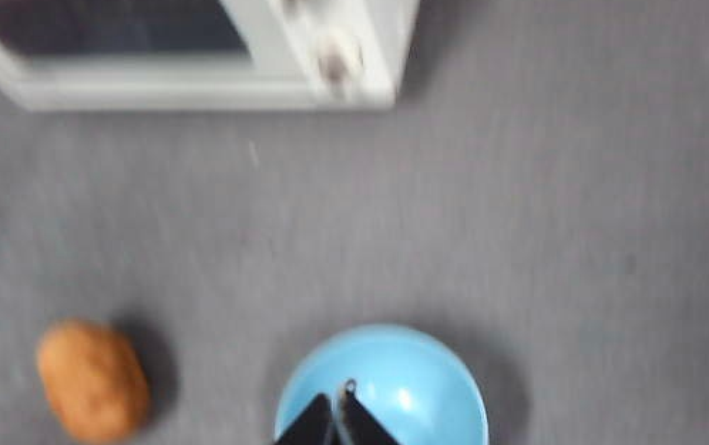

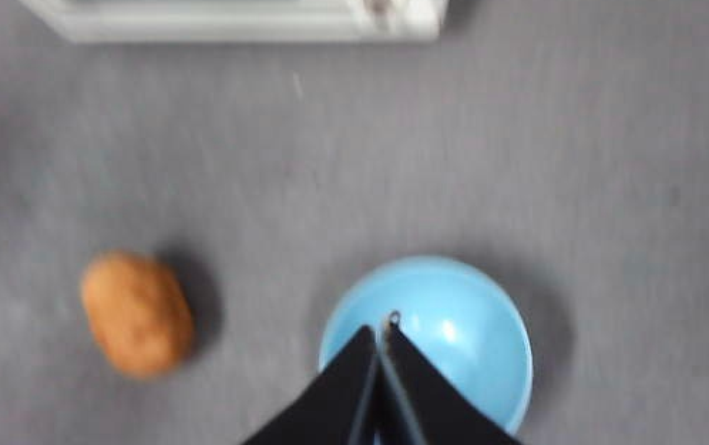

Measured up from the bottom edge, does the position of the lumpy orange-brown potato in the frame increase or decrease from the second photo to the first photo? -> Decrease.
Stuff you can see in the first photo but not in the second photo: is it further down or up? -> Up.
